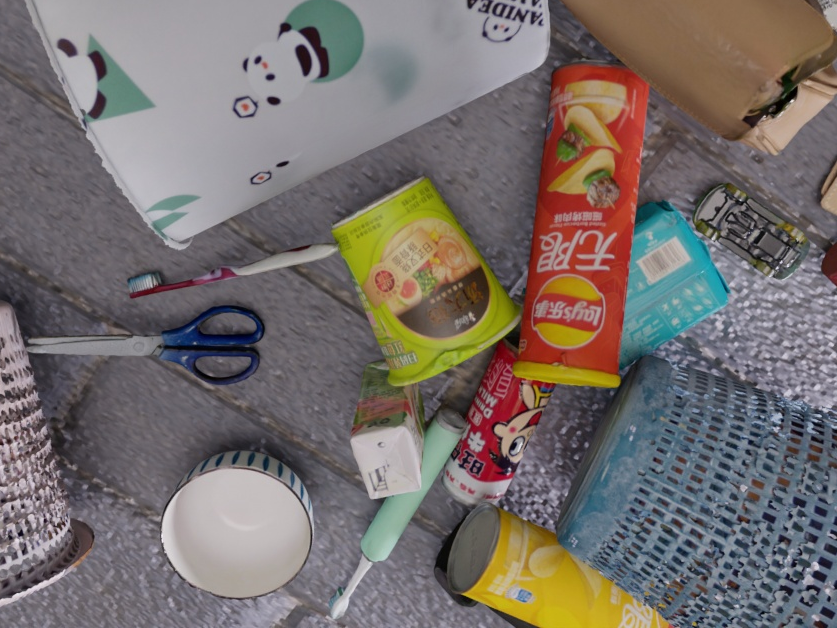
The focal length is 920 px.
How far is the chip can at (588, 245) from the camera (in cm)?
62.6
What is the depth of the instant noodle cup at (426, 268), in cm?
65.9
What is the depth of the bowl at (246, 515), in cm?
72.8
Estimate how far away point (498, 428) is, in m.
0.689
